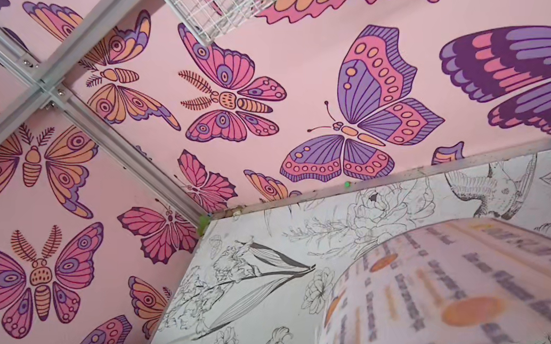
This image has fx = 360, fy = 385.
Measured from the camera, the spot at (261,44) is 511 millimeters away.
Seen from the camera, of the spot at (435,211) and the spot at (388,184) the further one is the spot at (388,184).
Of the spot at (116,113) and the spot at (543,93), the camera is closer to the spot at (543,93).
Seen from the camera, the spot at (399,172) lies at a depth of 567 millimeters.
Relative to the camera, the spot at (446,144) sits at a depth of 500 millimeters.
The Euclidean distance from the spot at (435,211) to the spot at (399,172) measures 122 millimeters.
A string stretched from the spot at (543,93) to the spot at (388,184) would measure 236 millimeters.
